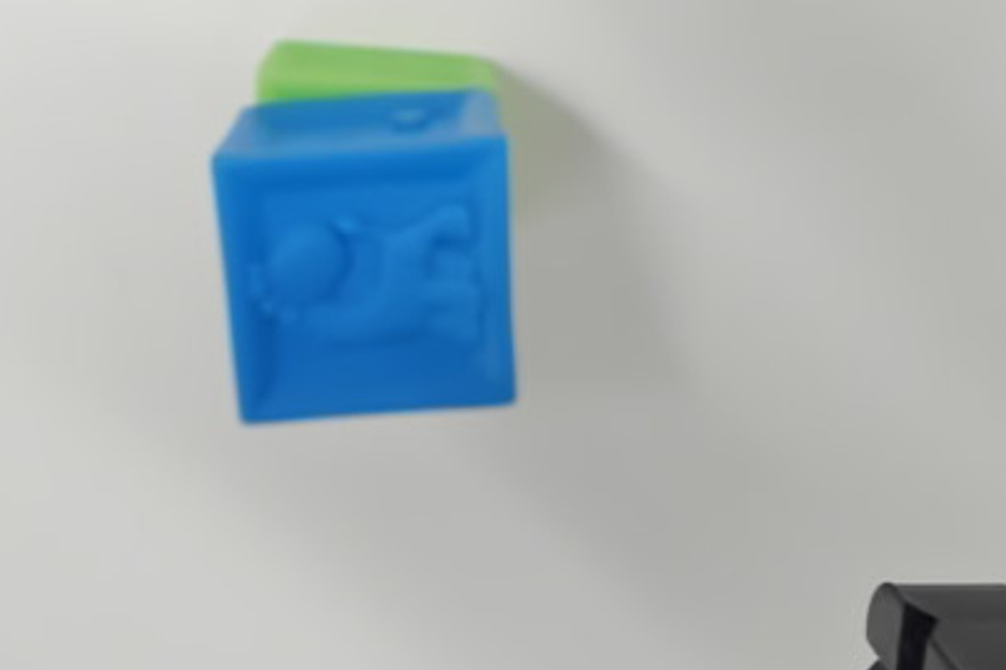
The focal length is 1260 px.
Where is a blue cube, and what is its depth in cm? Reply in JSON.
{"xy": [362, 210], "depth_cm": 23.1}
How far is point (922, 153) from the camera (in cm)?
33.0
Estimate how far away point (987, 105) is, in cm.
32.7
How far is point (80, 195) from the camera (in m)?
0.334
